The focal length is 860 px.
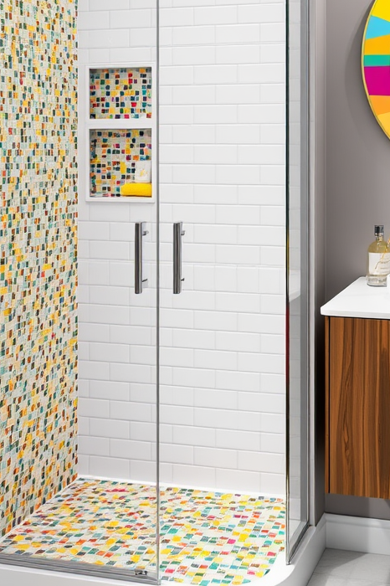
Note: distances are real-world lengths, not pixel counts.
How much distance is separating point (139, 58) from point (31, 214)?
584 millimetres

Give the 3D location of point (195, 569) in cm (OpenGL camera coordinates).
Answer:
(1, -83, -270)

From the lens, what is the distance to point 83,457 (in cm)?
285

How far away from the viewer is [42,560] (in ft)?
9.00

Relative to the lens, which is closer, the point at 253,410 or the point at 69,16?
the point at 69,16

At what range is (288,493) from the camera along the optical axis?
276 centimetres

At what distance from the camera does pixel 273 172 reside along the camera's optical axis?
8.85 ft

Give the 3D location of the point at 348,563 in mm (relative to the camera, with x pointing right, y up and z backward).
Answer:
(521, -911, -2949)

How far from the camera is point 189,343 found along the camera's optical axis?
9.44 ft

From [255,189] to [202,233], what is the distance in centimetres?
23

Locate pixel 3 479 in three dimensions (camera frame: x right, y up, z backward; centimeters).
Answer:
(-60, -58, -284)

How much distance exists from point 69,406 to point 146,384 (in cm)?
30

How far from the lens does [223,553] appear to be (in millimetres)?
2802

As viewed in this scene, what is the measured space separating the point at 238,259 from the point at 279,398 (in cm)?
54

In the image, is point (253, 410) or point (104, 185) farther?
point (253, 410)

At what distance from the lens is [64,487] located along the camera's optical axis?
2.90m

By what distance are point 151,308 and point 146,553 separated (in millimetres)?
734

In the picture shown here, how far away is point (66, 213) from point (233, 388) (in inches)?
35.3

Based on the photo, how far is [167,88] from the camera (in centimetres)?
260

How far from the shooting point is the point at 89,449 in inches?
111
